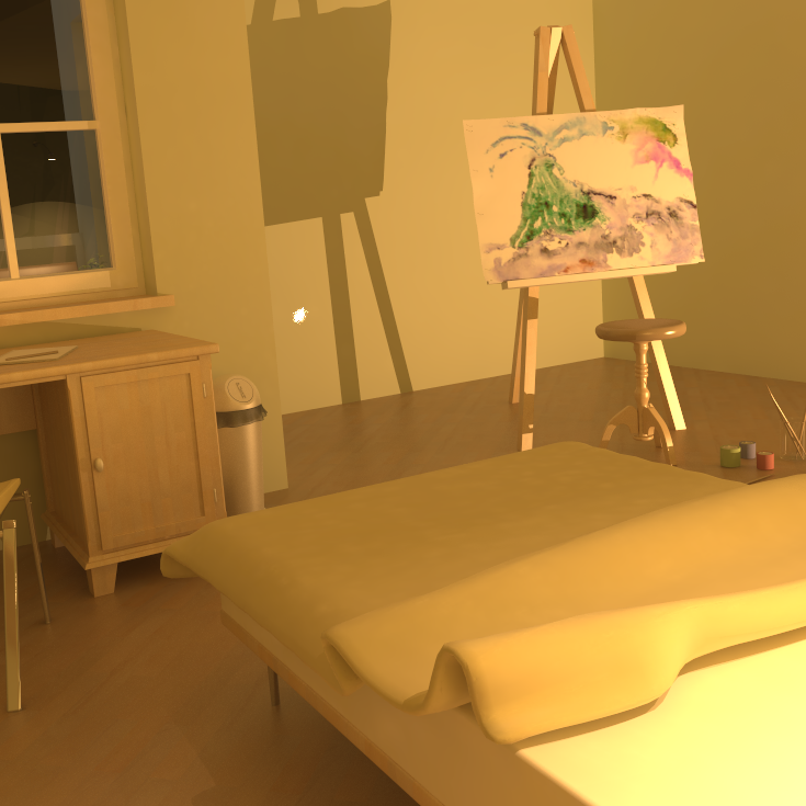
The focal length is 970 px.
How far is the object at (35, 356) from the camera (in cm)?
299.5
